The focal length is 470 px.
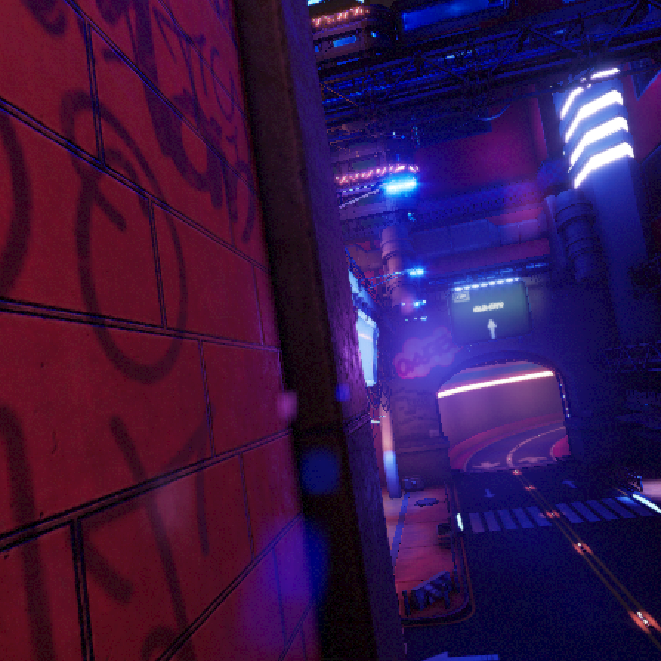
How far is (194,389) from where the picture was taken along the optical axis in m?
1.85

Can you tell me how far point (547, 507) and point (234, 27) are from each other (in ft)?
122

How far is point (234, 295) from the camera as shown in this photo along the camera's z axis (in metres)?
2.41

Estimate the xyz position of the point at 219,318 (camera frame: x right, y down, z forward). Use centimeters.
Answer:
(-50, -5, 219)

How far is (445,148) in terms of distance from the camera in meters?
58.9

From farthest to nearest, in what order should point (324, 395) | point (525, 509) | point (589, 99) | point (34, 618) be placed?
point (589, 99)
point (525, 509)
point (324, 395)
point (34, 618)

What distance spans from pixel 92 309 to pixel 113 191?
44cm

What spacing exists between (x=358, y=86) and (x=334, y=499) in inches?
2377

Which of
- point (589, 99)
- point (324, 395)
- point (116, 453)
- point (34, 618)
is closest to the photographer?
point (34, 618)

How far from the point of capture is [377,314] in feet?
103

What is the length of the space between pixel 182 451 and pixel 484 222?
166ft

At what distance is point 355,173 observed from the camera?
6009cm

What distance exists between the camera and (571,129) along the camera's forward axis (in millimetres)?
48622

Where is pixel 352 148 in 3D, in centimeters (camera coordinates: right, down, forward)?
(296, -2281, 6049)

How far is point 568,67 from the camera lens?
22.7 m

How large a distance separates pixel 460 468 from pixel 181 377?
5403 cm

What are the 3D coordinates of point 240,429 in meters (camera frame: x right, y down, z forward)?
(-0.41, 0.46, 2.19)

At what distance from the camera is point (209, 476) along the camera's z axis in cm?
184

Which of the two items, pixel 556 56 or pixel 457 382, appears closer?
pixel 556 56

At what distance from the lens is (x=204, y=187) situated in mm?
2288

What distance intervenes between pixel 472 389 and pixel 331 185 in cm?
6950

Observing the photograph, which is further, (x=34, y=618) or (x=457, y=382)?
(x=457, y=382)

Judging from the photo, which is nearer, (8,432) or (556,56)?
(8,432)
